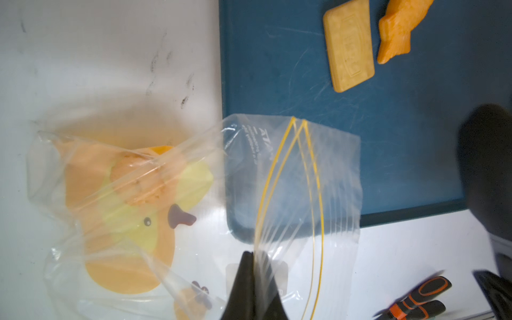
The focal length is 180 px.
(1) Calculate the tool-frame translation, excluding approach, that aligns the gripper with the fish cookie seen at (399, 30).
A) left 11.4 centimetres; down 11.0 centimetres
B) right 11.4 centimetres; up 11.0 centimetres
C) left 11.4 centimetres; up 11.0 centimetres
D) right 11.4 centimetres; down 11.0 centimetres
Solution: B
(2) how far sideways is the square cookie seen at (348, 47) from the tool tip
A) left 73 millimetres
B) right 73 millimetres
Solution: B
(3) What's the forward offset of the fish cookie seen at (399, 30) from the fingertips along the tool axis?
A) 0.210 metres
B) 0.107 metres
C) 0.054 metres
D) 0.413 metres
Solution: B
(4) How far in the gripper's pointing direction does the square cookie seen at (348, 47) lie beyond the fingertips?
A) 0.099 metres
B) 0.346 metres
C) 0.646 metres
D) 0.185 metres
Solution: A
